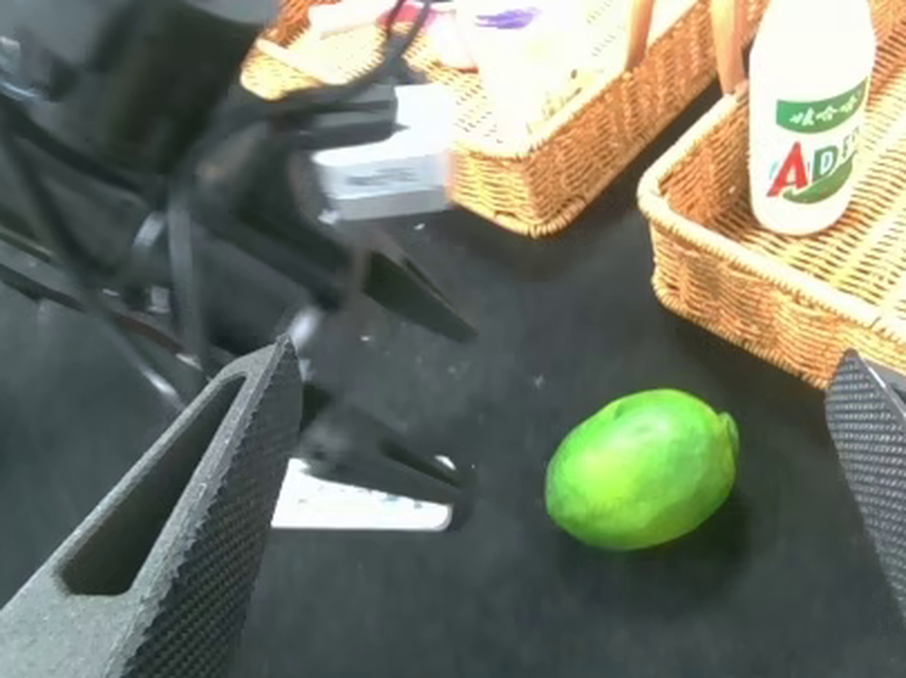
Looking at this photo, what's the depth of the green fruit?
286mm
Tell me if the green fruit is wider than 100mm. Answer yes or no.
no
